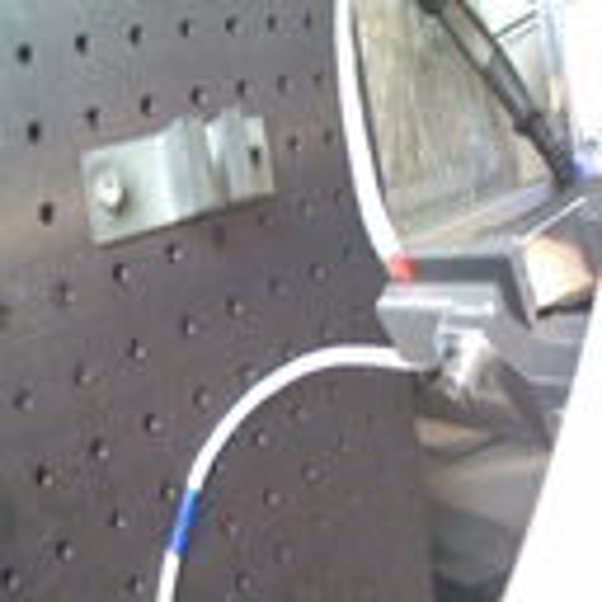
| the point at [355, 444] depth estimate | 0.27 m |
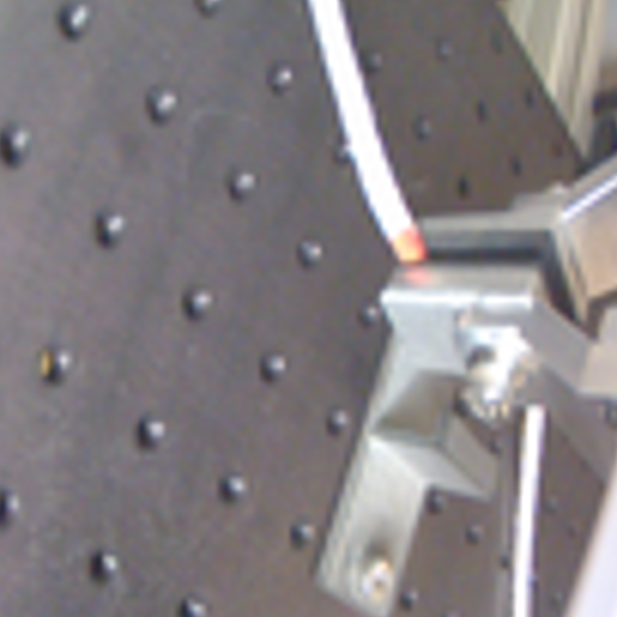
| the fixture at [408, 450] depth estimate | 0.17 m |
